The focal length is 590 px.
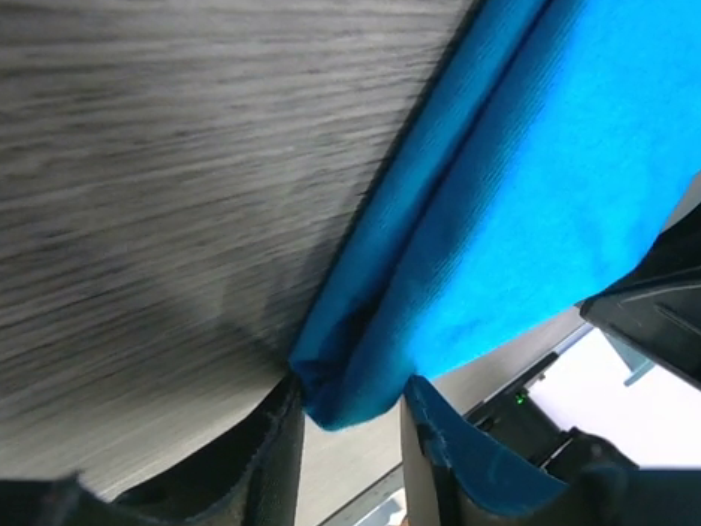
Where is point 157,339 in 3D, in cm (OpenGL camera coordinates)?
(-3.1, -1.2, -9.5)

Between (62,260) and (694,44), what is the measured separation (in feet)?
0.466

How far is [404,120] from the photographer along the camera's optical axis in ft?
0.319

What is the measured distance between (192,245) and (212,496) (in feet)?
0.112

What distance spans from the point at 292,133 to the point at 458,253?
4.7 centimetres

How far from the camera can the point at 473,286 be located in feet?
0.455

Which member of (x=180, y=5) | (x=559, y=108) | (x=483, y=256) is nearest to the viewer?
(x=180, y=5)

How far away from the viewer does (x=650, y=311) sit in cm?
28.4

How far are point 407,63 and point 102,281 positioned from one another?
0.052m

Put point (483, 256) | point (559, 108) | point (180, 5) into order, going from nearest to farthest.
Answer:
point (180, 5)
point (559, 108)
point (483, 256)

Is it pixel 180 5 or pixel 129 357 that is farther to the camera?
pixel 129 357

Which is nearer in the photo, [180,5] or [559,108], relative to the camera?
[180,5]

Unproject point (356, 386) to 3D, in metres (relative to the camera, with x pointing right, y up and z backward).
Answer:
(0.001, -0.029, -0.135)

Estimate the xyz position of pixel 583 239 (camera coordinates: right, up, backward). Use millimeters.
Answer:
(73, 7, -181)

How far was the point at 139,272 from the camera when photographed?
0.080 meters

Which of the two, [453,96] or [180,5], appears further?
[453,96]

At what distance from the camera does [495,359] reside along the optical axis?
1.336ft

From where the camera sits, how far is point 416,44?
3.33 inches

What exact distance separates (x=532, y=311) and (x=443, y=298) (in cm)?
8.2

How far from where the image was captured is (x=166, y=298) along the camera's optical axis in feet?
0.288

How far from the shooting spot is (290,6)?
6.5 cm

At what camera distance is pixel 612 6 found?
9.7 centimetres

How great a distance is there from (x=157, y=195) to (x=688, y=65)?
0.444 feet
